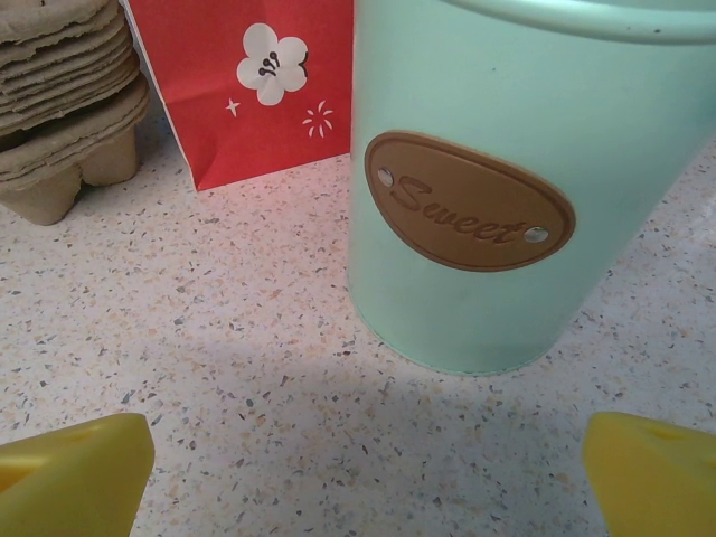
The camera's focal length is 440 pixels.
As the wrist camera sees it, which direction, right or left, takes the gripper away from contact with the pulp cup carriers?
Right
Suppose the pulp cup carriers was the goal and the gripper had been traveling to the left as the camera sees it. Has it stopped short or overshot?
Stopped short
